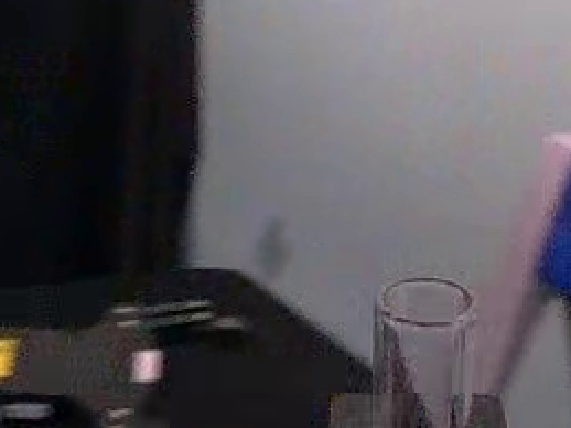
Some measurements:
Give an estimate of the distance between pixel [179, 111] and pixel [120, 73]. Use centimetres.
Somewhere around 8.5 cm.
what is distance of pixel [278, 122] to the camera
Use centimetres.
Roughly 91.6 cm from the viewpoint.
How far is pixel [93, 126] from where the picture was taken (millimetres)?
1083 mm from the camera.
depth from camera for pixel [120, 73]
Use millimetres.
Pixel [120, 73] sits about 1079 mm away.
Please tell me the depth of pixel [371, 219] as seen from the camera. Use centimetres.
Estimated at 78.2 cm.
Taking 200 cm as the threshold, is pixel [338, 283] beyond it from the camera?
Nope.
